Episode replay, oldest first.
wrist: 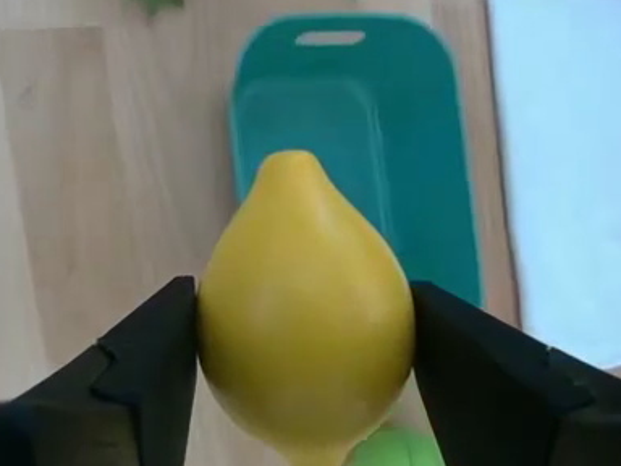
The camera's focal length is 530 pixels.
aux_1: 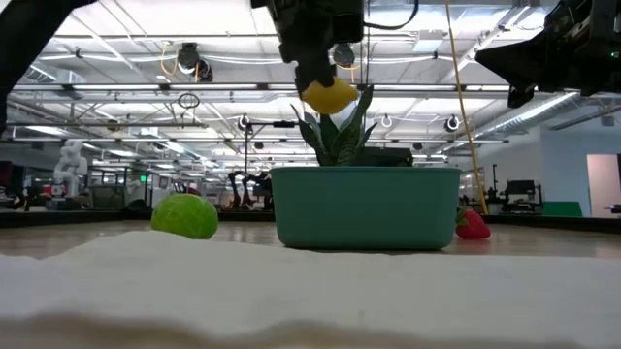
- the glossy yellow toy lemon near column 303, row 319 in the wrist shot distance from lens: 8.6cm.
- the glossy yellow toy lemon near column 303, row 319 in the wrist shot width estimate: 4.3cm.
